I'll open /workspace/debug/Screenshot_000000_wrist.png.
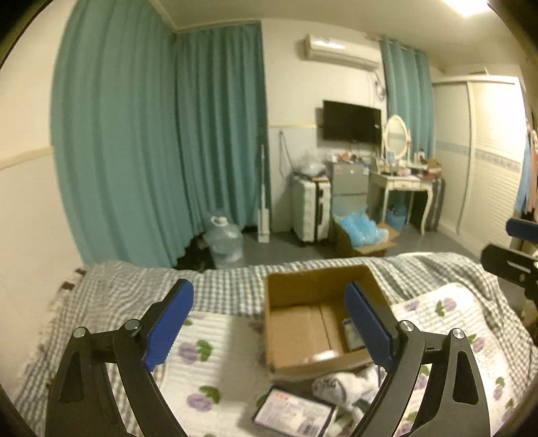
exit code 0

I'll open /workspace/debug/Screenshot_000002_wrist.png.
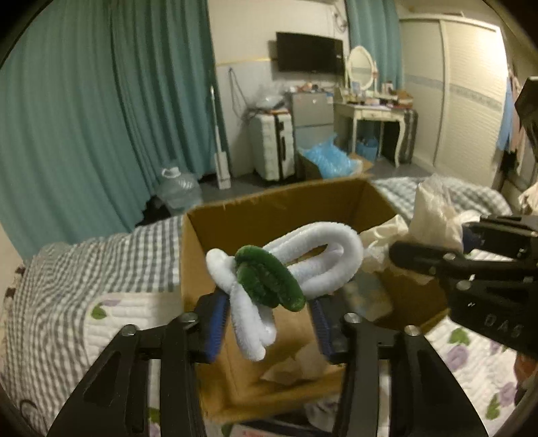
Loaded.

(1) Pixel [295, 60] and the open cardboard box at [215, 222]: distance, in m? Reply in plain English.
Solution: They're about 1.92m apart.
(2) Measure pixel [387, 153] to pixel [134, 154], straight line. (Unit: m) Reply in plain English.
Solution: ~2.68m
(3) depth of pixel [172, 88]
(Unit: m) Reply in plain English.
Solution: Its depth is about 1.39m.
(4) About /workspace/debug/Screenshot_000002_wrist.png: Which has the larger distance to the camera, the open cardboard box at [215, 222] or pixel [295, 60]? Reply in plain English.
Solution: Looks like pixel [295, 60].
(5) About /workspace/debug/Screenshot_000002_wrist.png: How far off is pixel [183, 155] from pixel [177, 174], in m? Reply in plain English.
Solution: approx 0.68m
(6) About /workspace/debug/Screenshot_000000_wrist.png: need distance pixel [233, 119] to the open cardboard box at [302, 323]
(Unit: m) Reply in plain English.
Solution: Close to 1.92m.
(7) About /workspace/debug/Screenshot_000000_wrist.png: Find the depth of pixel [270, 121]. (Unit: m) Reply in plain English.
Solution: 1.83m, roughly.
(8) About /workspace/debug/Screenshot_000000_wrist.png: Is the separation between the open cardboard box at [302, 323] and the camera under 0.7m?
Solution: yes
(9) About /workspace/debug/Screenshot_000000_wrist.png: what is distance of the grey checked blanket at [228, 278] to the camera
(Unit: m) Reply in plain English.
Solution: 0.53m from the camera.
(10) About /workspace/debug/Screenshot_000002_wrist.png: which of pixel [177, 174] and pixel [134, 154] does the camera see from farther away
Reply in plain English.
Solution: pixel [134, 154]
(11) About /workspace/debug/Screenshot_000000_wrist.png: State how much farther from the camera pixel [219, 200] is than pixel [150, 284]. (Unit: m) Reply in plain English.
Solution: Around 1.61m deeper.
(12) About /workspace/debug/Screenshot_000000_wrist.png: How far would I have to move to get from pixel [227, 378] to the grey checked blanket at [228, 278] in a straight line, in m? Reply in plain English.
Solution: Best guess: 0.28m.
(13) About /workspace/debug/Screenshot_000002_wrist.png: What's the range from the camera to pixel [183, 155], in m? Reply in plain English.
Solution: 1.80m.
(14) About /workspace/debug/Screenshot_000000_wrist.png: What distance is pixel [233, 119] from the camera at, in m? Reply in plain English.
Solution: The camera is 1.81m from pixel [233, 119].
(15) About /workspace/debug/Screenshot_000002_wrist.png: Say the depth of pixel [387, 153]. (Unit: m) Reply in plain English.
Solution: It's 2.05m away.
